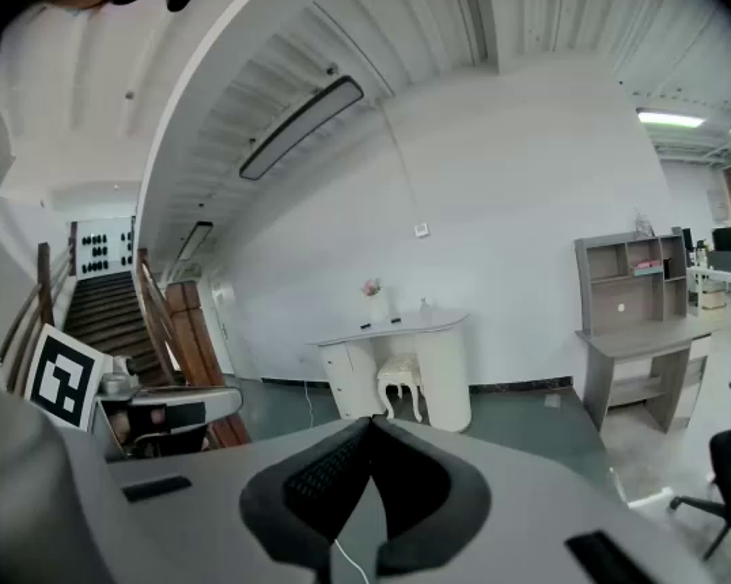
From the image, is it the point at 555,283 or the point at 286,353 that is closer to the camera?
the point at 555,283

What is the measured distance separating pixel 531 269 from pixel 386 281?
3.480ft

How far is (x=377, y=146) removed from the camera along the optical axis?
5.059 ft

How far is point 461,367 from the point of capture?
1.057 m

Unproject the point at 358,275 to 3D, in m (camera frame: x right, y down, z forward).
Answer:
(-0.065, -0.148, 1.783)

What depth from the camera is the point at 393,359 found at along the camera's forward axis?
152.6cm

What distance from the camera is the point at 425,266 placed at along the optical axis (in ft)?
4.855

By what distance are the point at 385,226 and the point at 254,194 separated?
1914 millimetres

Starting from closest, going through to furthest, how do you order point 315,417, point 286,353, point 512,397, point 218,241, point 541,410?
1. point 541,410
2. point 512,397
3. point 315,417
4. point 286,353
5. point 218,241

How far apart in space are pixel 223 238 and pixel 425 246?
3.206 metres

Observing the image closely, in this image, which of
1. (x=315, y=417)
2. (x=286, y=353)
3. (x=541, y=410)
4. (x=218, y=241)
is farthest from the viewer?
(x=218, y=241)

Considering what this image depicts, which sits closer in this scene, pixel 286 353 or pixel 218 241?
pixel 286 353

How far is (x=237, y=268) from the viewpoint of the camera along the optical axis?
2.844 metres

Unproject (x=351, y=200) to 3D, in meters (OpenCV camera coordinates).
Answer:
(-0.127, -0.798, 1.727)

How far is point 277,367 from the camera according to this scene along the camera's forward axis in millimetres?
2634

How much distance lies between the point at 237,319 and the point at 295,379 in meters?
1.510

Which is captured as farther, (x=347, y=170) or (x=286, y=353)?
(x=286, y=353)

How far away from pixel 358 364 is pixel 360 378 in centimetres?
10.3

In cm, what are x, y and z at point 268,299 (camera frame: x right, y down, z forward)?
(-124.0, 8.0, 249.8)

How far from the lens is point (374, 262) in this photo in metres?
1.689

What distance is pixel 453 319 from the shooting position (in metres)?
0.989

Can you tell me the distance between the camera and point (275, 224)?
2.266m

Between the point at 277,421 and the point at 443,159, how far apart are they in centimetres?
265.3
